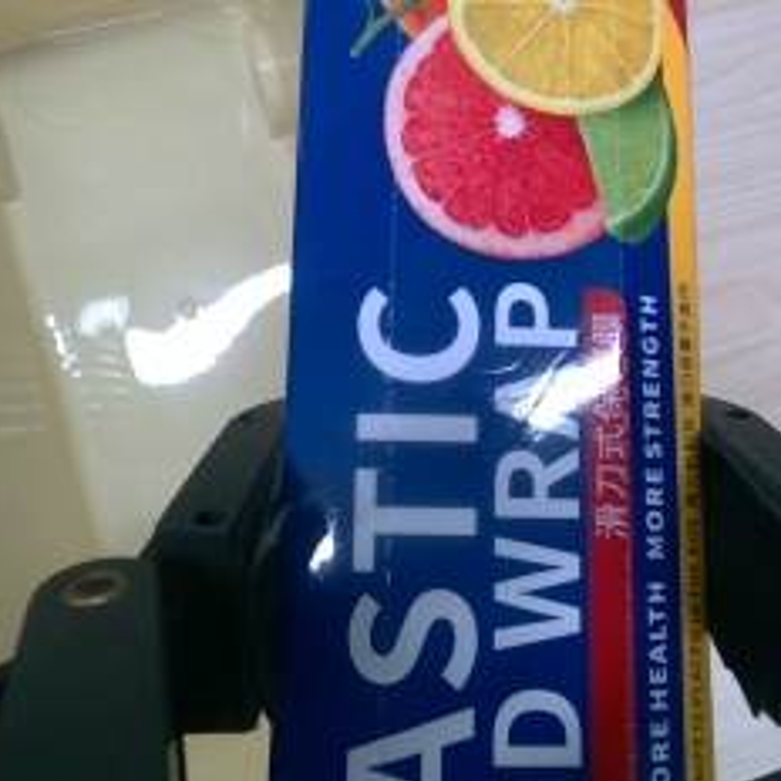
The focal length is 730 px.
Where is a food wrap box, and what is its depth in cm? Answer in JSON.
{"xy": [493, 664], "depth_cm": 8.4}
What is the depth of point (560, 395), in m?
0.089
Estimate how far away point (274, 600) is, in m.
0.082
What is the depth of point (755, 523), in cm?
7.9
